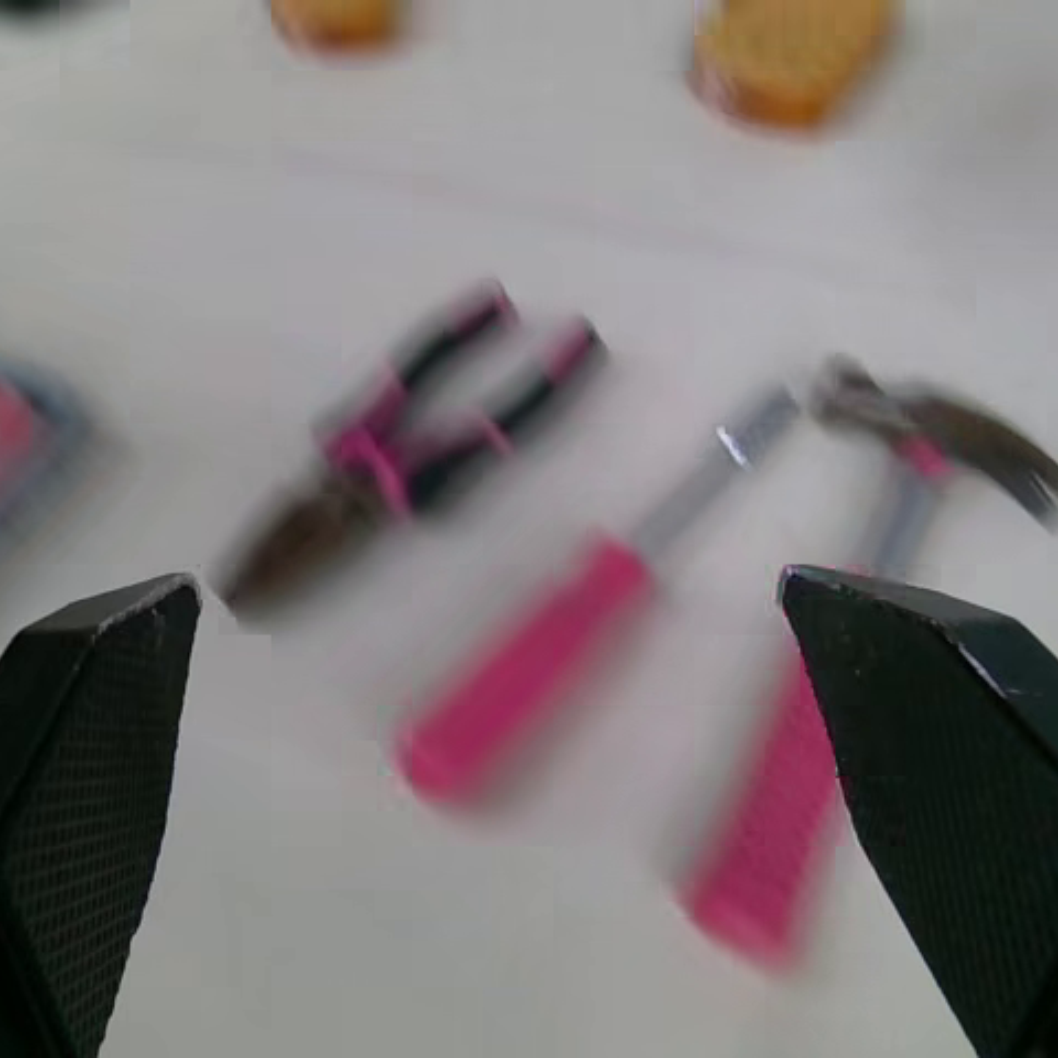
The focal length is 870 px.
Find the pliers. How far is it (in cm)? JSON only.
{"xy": [384, 472], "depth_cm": 26.8}
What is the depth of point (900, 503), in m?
0.25
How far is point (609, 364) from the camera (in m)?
0.30
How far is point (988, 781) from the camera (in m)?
0.07
